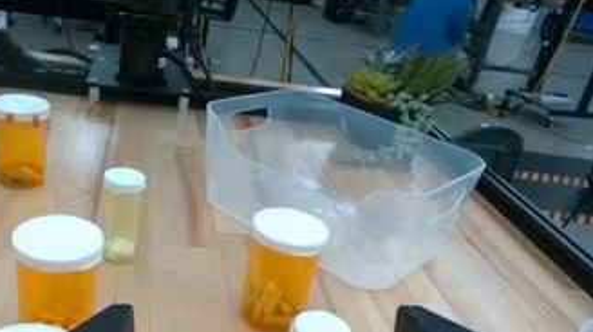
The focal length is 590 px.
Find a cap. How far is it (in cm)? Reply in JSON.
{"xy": [58, 240], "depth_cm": 30.0}
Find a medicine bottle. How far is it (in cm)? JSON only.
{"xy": [290, 233], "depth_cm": 34.4}
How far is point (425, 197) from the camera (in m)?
0.41
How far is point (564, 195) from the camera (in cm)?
256.5
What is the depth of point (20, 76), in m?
0.71
